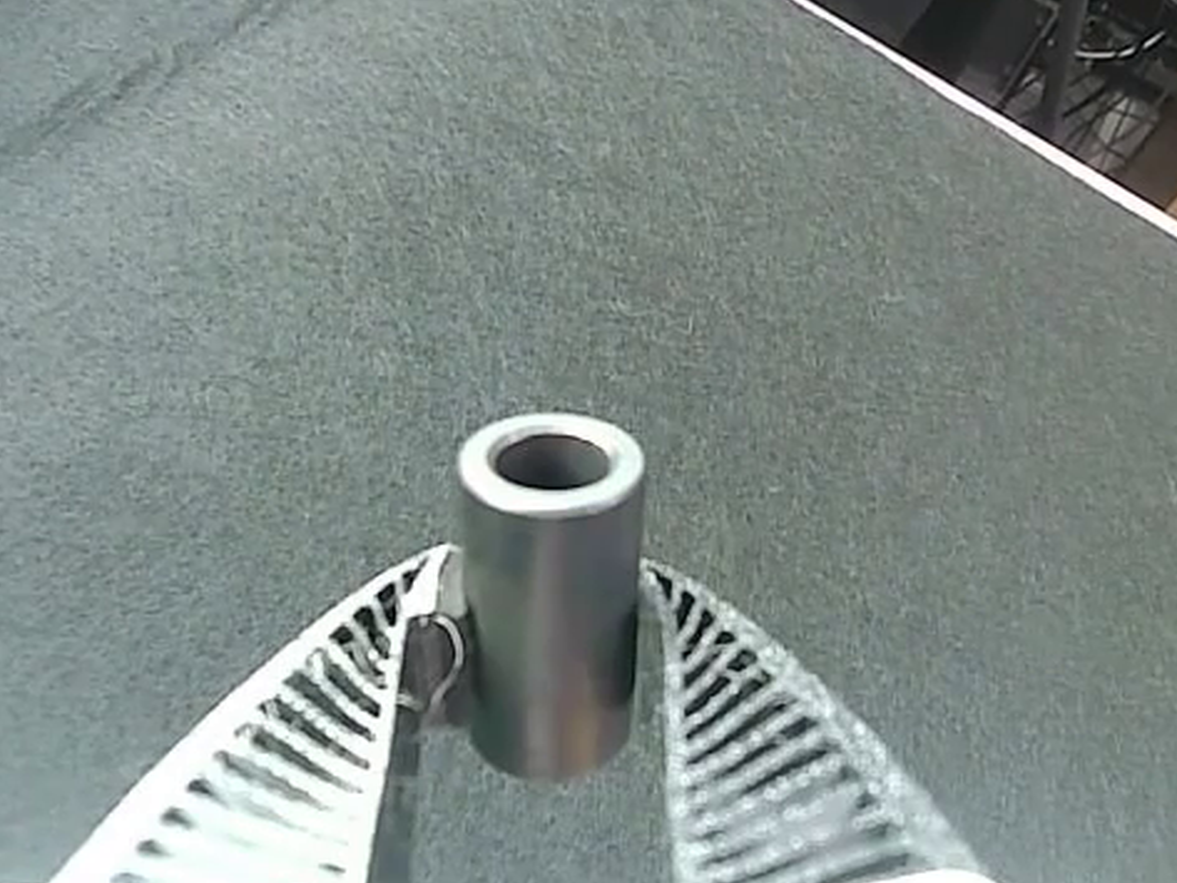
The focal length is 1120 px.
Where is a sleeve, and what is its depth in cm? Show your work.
Pixel: (551, 652)
Edge pixels: (466, 596), (638, 596)
Span in the image = 638 - 466 = 172 px
Actual span: about 1.7 cm
Depth = focal length * actual span / span in the image = 1120 * 1.7 / 172 = 11.1 cm
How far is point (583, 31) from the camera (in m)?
0.361
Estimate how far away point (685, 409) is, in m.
0.276
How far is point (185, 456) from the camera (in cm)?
22.7
